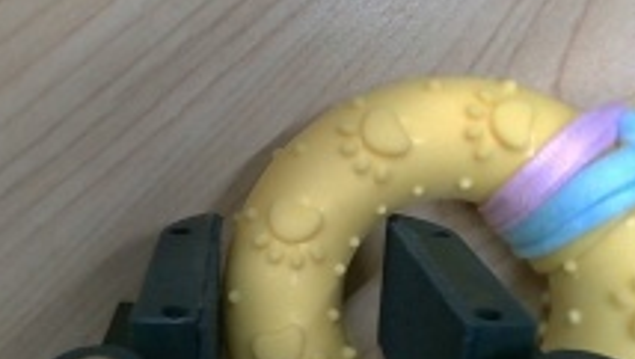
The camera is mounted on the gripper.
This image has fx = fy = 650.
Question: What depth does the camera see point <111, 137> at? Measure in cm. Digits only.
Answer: 11

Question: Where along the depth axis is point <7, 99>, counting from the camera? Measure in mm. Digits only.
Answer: 114

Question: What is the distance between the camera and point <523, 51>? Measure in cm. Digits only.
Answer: 12

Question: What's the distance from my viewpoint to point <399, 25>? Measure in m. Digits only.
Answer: 0.12

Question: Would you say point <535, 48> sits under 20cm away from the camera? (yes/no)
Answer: Yes

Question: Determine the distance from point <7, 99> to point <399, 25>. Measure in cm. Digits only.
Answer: 7

